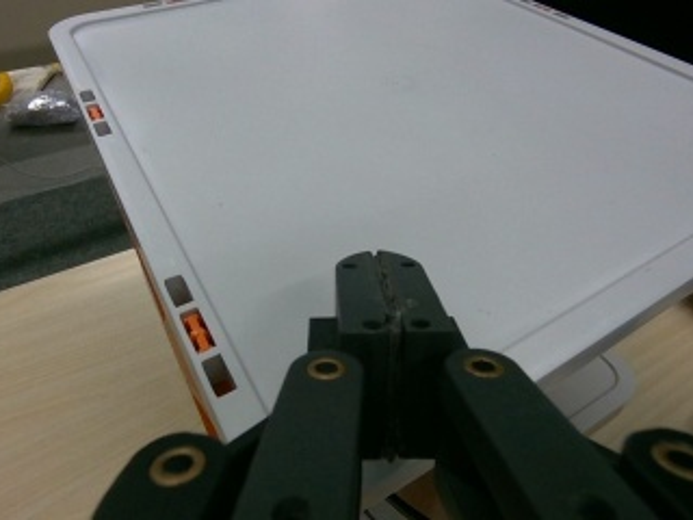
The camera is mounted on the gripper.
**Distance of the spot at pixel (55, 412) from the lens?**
26.5 cm.

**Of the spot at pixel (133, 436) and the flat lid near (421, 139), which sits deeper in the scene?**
The spot at pixel (133, 436).

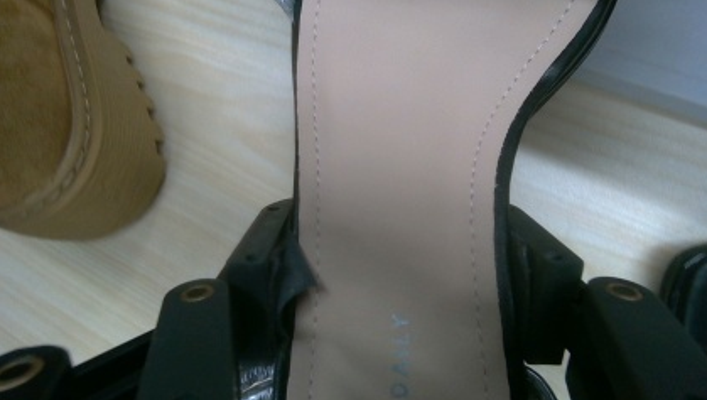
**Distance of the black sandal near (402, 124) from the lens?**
8.6 cm.

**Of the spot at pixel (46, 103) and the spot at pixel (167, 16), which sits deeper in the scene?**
The spot at pixel (167, 16).

